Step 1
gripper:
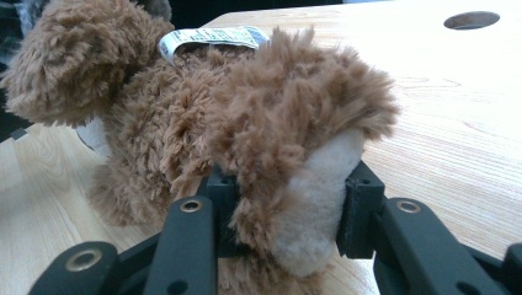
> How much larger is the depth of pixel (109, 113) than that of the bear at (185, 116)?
0.054 m
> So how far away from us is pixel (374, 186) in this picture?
0.074 m
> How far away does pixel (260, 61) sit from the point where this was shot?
0.089 m
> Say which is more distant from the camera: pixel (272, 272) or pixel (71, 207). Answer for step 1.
pixel (71, 207)
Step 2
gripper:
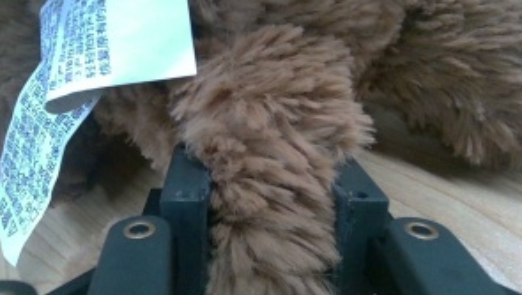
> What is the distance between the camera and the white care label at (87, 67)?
0.086 m
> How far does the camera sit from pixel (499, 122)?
0.113 m
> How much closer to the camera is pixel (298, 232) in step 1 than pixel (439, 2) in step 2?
0.038 m
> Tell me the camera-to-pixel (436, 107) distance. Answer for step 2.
0.136 m
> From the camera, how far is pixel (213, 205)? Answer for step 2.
0.078 m
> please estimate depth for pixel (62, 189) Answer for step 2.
0.165 m
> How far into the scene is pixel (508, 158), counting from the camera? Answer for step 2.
0.137 m
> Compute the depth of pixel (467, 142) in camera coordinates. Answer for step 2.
0.134 m
